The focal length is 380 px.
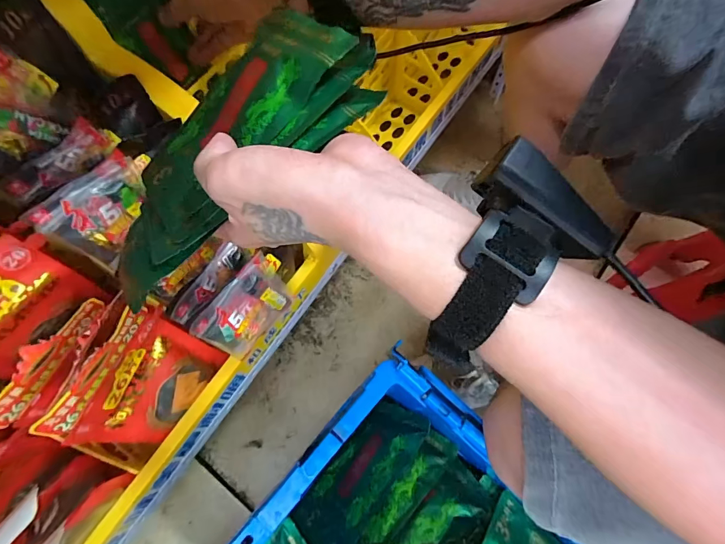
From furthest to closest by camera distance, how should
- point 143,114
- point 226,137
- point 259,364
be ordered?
point 259,364 > point 143,114 > point 226,137

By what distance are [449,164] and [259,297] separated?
0.695 m

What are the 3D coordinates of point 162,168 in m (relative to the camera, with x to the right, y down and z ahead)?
(-0.137, -0.071, 0.262)

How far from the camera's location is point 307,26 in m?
0.243

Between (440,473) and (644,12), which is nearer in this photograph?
(644,12)

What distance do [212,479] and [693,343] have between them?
2.376ft

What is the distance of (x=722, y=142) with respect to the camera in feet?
1.051

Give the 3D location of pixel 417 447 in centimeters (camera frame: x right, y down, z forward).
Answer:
(5.7, 18.1, 39.5)

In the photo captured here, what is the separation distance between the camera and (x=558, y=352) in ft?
0.496

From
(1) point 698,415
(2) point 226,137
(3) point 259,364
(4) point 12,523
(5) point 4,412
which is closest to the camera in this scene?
(1) point 698,415

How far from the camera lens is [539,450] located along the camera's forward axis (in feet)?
0.676

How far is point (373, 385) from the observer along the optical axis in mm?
369

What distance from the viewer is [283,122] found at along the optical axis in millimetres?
223

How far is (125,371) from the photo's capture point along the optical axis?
370 mm

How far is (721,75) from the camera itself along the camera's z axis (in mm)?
292

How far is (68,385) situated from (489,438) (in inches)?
12.74

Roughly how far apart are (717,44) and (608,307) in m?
0.275

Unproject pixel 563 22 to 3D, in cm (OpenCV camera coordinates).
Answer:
(16.3, -20.2, 31.1)

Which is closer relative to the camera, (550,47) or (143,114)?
(550,47)

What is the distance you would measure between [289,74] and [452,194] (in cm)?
60.3

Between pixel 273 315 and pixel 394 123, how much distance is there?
0.420 metres

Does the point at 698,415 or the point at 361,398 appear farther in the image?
the point at 361,398

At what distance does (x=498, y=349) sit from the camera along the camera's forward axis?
6.34 inches
